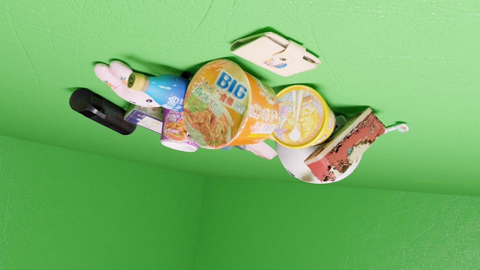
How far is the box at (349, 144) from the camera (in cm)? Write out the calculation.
Opposite edges: (314, 175), (377, 117)
Actual span across the line of sight ~ 17.9 cm
Span in pixels = sqrt((377 - 314)**2 + (175 - 117)**2) = 86 px
Focal length ~ 340 px
Distance from the camera = focal length * actual span / span in pixels = 340 * 17.9 / 86 = 70.8 cm
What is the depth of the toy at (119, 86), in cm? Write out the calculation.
Opposite edges: (102, 63), (151, 107)
Actual span across the line of sight ~ 13.5 cm
Span in pixels = sqrt((151 - 102)**2 + (107 - 63)**2) = 66 px
Distance from the camera = focal length * actual span / span in pixels = 340 * 13.5 / 66 = 69.5 cm
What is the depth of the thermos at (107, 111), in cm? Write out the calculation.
Opposite edges: (71, 94), (135, 128)
Actual span across the line of sight ~ 20.1 cm
Span in pixels = sqrt((135 - 71)**2 + (128 - 94)**2) = 72 px
Distance from the camera = focal length * actual span / span in pixels = 340 * 20.1 / 72 = 94.9 cm
